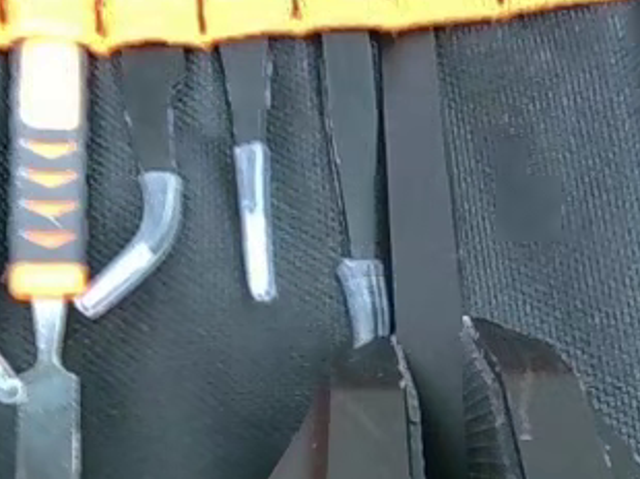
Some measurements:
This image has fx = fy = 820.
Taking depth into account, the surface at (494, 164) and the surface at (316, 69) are 3.0 centimeters apart.
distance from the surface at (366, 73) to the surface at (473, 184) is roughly 2.3 centimeters
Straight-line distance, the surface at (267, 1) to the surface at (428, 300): 5.3 centimeters.
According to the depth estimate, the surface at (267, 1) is 12.4 centimeters from the camera.
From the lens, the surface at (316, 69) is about 12.3 centimeters away.
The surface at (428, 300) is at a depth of 10.6 centimeters.
